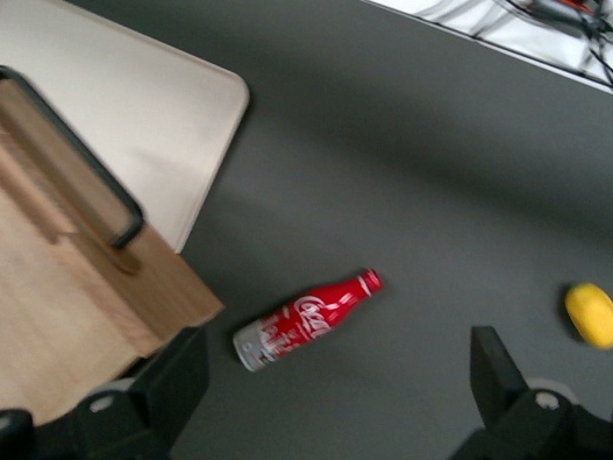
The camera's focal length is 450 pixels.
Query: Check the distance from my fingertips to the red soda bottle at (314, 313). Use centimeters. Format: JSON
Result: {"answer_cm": 41}
